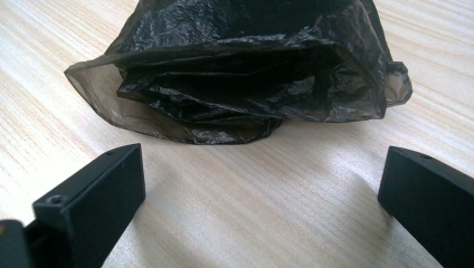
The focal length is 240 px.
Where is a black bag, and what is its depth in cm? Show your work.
Location: (215, 68)
Edge pixels: (66, 72), (406, 72)
Span in the image = 406 - 66 = 340 px
Actual span ~ 12.3 cm
Depth = focal length * actual span / span in the image = 240 * 12.3 / 340 = 8.7 cm
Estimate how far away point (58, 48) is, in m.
0.134
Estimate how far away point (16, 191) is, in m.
0.098
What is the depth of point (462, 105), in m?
0.118
